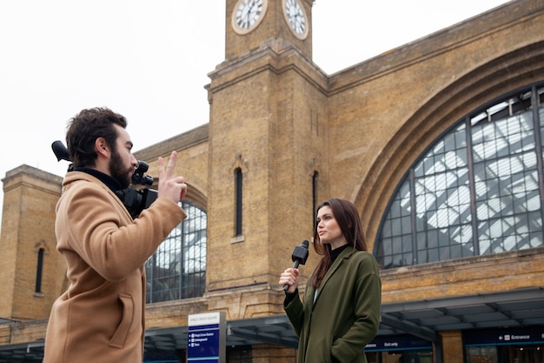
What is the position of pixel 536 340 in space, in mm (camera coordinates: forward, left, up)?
(16312, -6630, -3984)

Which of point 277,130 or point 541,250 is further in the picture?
point 277,130

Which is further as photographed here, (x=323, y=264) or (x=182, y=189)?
(x=323, y=264)

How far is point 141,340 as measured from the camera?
2.18m

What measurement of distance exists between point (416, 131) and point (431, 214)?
2844 millimetres

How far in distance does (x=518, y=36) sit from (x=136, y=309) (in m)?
19.7

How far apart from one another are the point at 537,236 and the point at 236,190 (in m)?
9.48

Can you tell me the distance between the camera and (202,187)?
28047 mm

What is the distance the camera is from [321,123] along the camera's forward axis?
22875 millimetres

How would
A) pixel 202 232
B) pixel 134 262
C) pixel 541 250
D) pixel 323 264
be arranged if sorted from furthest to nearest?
pixel 202 232
pixel 541 250
pixel 323 264
pixel 134 262

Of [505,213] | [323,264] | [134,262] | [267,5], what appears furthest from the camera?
[267,5]

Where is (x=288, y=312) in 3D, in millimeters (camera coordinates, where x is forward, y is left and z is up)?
(3430, -89, -687)

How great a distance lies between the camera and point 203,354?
14.4m

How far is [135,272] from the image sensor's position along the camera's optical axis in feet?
7.12

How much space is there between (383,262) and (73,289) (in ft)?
66.5

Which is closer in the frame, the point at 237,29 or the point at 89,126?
the point at 89,126

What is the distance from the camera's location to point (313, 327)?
323 cm

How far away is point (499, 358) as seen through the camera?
1697cm

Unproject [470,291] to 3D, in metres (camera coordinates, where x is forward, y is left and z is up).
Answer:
(16.58, -5.06, -2.79)

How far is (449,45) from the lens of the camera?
68.4 ft

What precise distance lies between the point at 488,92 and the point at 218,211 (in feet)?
31.5

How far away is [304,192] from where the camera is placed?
21391 millimetres

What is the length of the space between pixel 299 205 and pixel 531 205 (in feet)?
22.9
